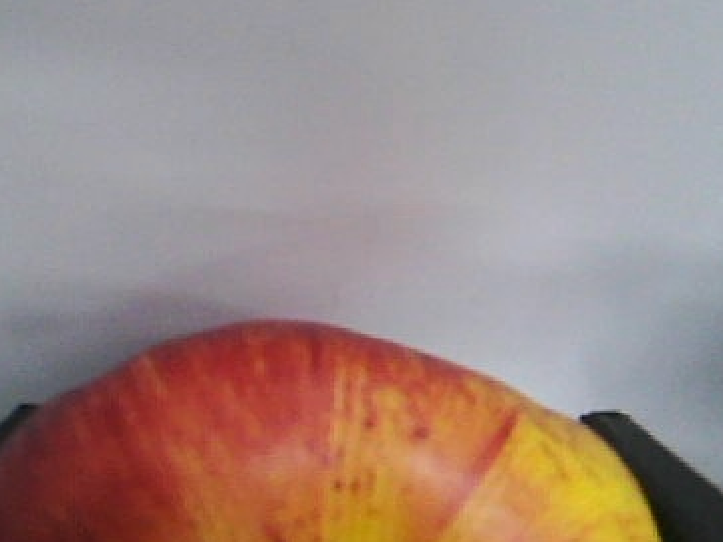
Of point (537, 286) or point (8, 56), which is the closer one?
point (8, 56)

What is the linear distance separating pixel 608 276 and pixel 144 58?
0.278 ft

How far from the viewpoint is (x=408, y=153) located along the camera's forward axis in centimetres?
12.3

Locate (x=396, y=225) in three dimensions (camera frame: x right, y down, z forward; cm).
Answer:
(0.5, -0.6, 13.3)

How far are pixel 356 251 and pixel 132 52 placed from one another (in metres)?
0.04

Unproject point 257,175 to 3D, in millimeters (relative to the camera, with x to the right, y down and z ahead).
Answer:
(-13, -12, 119)

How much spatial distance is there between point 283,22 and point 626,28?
0.141 ft

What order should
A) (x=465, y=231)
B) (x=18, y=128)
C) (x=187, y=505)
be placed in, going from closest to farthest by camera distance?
(x=187, y=505) < (x=18, y=128) < (x=465, y=231)

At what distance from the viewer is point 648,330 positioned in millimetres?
169

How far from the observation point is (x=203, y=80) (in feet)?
0.35

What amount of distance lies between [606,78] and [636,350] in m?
0.07

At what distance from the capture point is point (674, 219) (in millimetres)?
148

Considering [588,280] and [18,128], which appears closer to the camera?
[18,128]

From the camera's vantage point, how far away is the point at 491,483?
0.293 feet

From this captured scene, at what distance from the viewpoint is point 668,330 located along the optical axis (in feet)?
0.56

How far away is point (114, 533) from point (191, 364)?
0.056ft

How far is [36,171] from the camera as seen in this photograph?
0.364ft

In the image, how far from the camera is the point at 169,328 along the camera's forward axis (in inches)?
5.34

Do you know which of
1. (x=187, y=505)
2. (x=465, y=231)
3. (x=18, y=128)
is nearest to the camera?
(x=187, y=505)

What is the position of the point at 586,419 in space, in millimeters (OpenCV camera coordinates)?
(27, 18, 119)

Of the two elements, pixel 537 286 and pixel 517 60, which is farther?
pixel 537 286

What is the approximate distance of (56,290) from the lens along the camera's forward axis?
12.6 cm
